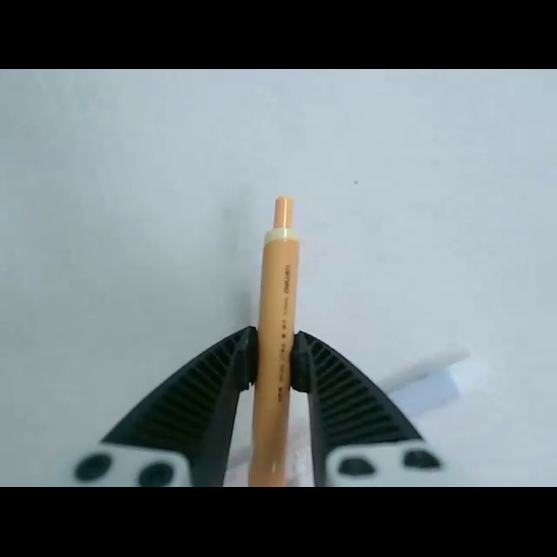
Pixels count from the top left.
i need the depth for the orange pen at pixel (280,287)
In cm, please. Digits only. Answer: 12.7
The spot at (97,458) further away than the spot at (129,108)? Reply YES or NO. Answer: NO.
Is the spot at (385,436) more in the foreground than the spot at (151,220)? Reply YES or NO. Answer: YES.
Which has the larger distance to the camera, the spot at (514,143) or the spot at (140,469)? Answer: spot at (514,143)
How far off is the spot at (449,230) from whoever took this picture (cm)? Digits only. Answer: 15.6
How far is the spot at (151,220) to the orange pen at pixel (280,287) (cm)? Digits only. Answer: 6.0
